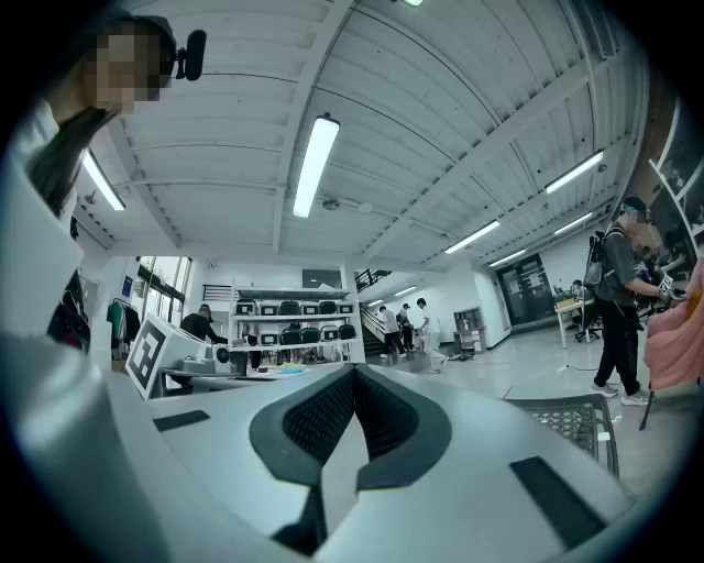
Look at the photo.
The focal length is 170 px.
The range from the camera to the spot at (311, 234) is 3.09 m.
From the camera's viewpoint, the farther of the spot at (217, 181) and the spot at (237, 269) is the spot at (237, 269).
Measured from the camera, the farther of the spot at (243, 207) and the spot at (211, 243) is the spot at (211, 243).
